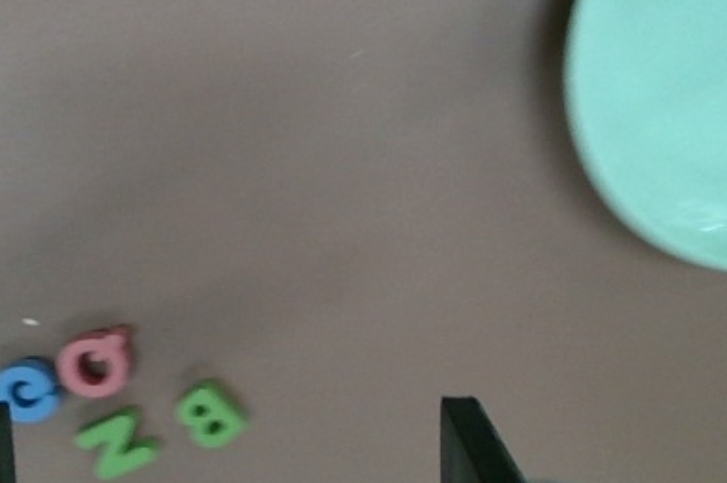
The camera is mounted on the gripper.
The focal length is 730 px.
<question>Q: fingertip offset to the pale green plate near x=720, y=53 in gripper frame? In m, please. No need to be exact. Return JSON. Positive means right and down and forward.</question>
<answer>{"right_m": 0.21, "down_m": -0.08, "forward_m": 0.16}</answer>
